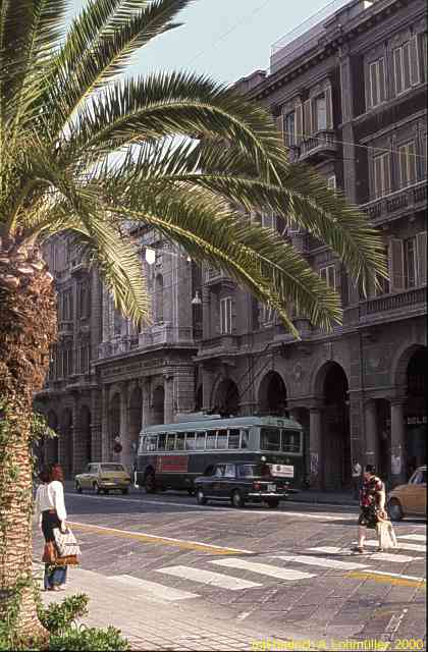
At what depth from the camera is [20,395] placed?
8492 millimetres

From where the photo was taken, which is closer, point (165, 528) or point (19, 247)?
point (19, 247)

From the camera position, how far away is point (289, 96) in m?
40.6

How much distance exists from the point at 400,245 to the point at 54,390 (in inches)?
1641

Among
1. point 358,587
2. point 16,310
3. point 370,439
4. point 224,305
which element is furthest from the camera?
point 224,305

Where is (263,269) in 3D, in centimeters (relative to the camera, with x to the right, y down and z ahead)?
(53, -61, 981)

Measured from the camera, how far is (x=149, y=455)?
40.6 meters

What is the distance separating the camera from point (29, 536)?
27.7ft

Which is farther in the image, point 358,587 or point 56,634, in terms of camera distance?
point 358,587

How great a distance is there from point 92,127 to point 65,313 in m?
60.1

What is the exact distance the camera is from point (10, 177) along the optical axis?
8797mm

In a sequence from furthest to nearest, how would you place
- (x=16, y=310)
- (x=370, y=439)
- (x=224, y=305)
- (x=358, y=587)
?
(x=224, y=305) → (x=370, y=439) → (x=358, y=587) → (x=16, y=310)

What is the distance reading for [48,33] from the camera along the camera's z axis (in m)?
9.12

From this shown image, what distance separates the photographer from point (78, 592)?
12148 millimetres

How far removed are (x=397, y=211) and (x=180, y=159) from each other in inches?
926

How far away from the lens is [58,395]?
2729 inches

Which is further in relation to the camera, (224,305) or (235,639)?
(224,305)

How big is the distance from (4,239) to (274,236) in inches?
114

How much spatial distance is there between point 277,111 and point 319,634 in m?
34.8

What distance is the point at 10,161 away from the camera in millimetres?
8742

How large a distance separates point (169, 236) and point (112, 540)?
1185 centimetres

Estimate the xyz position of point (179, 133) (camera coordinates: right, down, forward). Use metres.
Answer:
(-0.36, -2.01, 9.55)

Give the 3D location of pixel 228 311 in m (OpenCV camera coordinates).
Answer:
(0.74, -0.74, 45.72)
